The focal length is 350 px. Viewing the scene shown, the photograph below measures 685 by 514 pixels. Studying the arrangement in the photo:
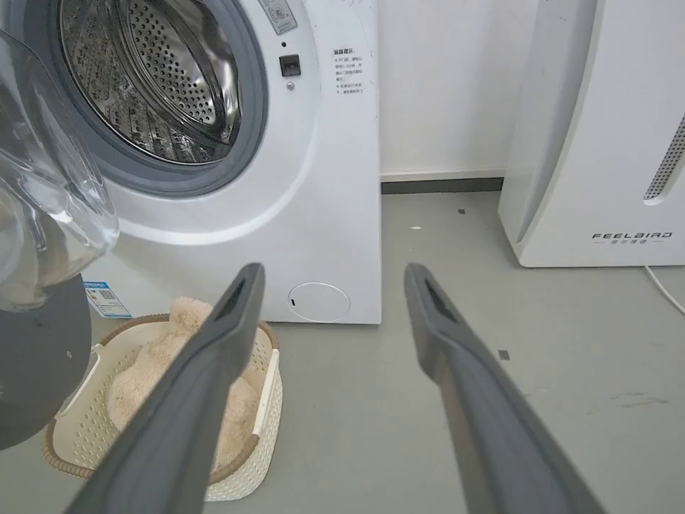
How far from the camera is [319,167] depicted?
18.15 inches

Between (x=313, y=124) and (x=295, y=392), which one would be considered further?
(x=295, y=392)

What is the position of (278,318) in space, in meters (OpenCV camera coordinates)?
(-0.125, 0.119, 0.685)

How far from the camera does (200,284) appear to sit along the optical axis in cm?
63.8

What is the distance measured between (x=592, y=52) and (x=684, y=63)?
0.121 m

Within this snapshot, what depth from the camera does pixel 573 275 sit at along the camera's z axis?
2.476ft

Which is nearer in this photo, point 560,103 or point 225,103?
point 560,103

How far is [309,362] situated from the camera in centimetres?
65.5

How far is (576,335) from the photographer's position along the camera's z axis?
65.0cm

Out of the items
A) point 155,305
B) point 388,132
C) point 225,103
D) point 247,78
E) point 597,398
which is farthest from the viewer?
point 388,132

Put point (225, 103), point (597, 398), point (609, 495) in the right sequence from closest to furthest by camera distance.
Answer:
point (609, 495)
point (597, 398)
point (225, 103)

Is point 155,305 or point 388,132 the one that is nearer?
point 155,305

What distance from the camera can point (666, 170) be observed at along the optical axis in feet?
1.901

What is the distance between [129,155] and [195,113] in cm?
29.9

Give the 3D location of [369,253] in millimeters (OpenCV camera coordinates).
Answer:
(43, -6, 555)

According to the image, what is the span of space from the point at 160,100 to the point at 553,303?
2.990 feet

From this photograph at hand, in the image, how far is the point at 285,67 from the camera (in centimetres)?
39.9

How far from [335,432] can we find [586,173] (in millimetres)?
596

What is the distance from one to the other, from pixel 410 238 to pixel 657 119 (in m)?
0.506

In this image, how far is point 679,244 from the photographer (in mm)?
682

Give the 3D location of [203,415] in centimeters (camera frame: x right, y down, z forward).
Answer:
(-2.7, 3.1, 6.8)

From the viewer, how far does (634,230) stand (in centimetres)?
67.0

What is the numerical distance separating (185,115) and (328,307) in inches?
21.77
